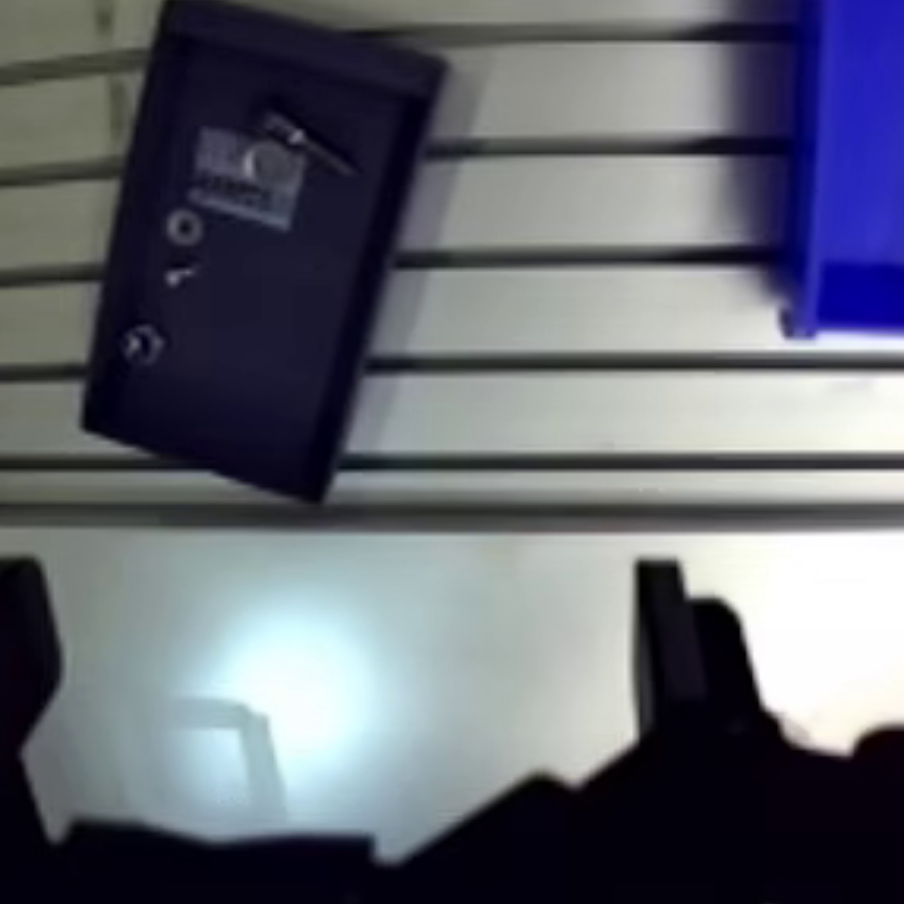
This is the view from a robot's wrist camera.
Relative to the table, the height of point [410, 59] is 2.8 cm.
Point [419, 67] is 2.9 cm above the table.
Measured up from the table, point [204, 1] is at 2.6 cm.
